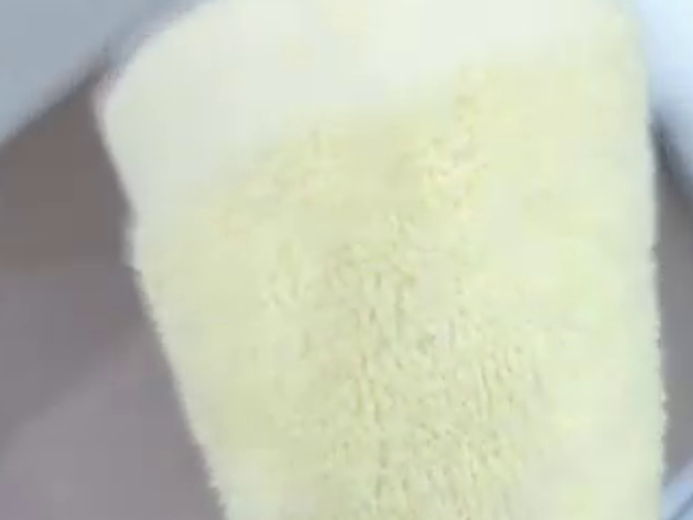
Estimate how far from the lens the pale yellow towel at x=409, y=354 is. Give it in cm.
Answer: ~8 cm
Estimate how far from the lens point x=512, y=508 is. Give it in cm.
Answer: ~8 cm
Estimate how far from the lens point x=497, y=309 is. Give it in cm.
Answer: ~8 cm
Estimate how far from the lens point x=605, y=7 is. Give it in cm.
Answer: ~8 cm
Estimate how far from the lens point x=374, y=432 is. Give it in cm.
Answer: ~8 cm
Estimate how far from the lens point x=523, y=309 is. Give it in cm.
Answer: ~8 cm
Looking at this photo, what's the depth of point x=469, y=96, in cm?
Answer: ~8 cm
